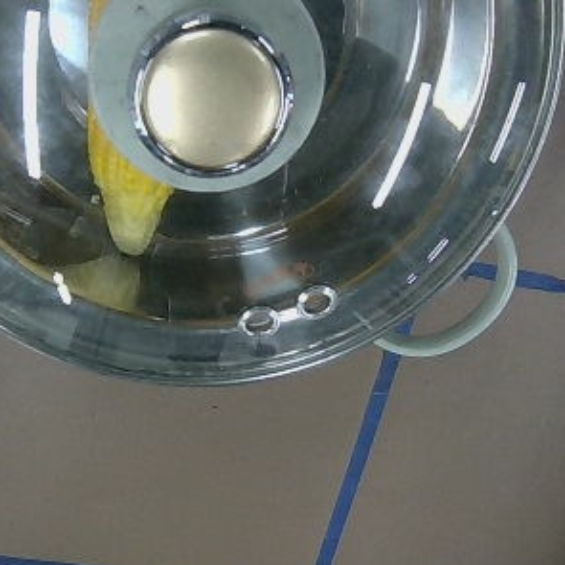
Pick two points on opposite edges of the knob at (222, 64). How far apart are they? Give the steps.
True span ~ 6.8 cm
Endpoints: (103, 125), (310, 21)
Span in pixels = sqrt((310 - 103)**2 + (125 - 21)**2) = 232 px
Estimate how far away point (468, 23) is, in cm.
31.8
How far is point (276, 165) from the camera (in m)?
0.270
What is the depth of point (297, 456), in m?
0.523
